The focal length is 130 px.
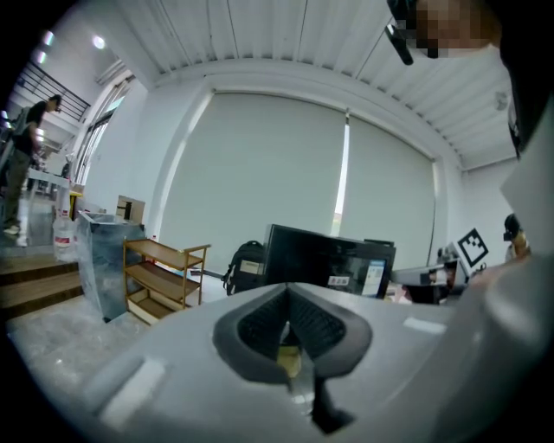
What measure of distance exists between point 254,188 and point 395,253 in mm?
1113

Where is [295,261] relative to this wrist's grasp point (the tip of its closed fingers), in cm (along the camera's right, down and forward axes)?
(2.4, 3.9, 16.9)

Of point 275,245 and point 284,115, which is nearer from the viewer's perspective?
point 275,245

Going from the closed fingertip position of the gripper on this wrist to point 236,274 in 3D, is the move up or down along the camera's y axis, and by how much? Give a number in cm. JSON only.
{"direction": "down", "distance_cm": 35.6}

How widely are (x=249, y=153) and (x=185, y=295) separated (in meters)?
1.306

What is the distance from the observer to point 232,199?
3.793 feet

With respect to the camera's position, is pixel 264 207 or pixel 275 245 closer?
pixel 275 245

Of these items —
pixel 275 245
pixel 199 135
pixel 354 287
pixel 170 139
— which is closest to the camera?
pixel 275 245

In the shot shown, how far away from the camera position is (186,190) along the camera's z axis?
1129 mm

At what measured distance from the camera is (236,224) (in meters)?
1.154

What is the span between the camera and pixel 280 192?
3.877 feet

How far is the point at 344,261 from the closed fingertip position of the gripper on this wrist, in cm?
24.6

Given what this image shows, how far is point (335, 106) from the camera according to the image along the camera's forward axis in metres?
1.199

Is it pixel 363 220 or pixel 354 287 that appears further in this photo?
pixel 363 220

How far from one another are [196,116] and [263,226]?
1508 millimetres

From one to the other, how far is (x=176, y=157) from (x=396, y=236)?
255.3 centimetres

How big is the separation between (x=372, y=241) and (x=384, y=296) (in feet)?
0.612

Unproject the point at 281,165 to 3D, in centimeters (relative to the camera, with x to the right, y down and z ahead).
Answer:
(0.8, -51.7, 118.9)

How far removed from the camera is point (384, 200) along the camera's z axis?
1.208 metres

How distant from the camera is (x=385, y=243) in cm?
34.4

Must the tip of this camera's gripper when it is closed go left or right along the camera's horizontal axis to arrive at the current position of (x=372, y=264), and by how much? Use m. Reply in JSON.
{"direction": "right", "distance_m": 0.247}

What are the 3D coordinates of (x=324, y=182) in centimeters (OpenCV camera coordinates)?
(41.7, -36.5, 120.2)

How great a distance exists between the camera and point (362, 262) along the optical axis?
30.5 cm

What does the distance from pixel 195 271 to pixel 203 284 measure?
6.86 inches

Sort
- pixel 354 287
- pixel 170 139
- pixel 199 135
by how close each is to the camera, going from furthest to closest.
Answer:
1. pixel 199 135
2. pixel 170 139
3. pixel 354 287

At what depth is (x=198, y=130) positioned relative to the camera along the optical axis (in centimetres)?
115.4

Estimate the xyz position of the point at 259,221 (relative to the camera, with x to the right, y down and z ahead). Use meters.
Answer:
(-0.196, 0.019, 1.166)
